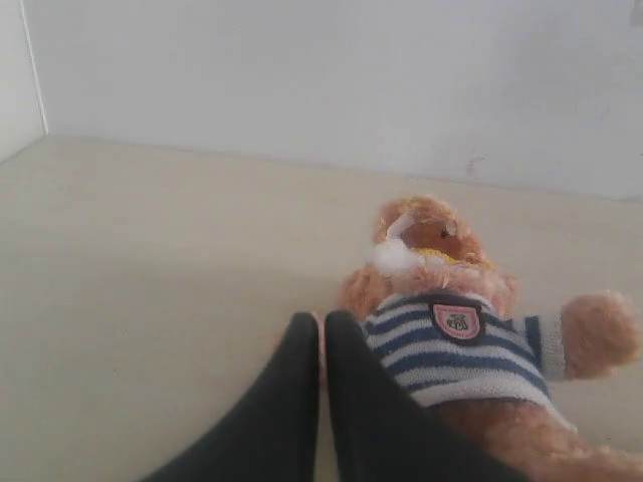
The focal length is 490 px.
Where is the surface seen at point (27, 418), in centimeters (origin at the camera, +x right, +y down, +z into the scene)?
(-15.7, 10.7, 26.9)

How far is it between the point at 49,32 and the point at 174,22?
14.1cm

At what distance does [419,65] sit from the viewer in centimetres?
53.3

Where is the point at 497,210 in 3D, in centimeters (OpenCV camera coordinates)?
(19.6, -0.9, 54.7)

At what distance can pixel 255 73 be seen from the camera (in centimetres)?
55.0

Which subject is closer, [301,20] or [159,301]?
[159,301]

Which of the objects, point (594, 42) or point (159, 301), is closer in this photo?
point (159, 301)

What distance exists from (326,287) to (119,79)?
359mm

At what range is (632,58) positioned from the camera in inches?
20.26

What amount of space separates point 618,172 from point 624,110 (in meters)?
0.075

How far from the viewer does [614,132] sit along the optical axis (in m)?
0.554

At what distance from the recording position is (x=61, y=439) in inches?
10.25

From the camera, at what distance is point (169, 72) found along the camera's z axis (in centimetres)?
55.7

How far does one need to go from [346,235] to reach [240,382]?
0.649 ft

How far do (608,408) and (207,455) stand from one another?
1.105 ft

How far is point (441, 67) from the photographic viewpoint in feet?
1.746

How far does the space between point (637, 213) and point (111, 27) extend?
627mm

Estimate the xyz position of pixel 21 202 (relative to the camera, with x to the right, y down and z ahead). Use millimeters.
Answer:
(-272, -15, 456)

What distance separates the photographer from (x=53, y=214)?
444mm

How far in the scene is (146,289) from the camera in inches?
14.50

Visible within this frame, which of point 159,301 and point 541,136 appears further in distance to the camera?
point 541,136
